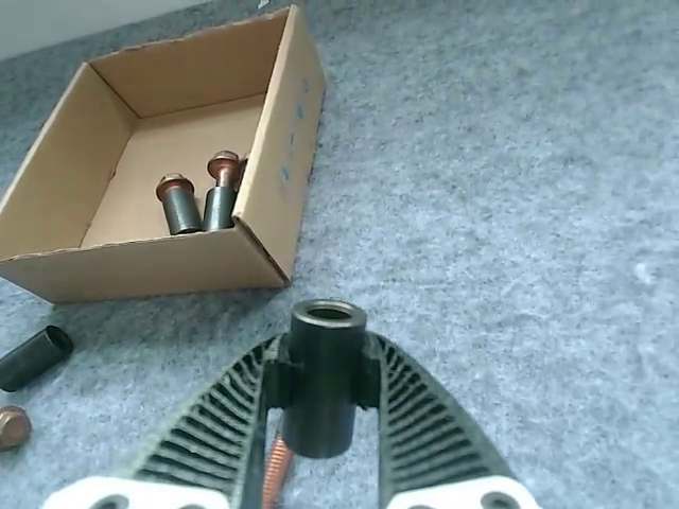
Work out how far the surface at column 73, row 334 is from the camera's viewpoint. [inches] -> about 10 inches
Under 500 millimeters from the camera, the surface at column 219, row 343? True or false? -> true
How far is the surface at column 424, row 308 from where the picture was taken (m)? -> about 0.20 meters
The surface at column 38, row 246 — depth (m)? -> about 0.26 meters
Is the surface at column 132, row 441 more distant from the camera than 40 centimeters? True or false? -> false
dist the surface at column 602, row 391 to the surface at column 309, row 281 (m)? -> about 0.13 meters
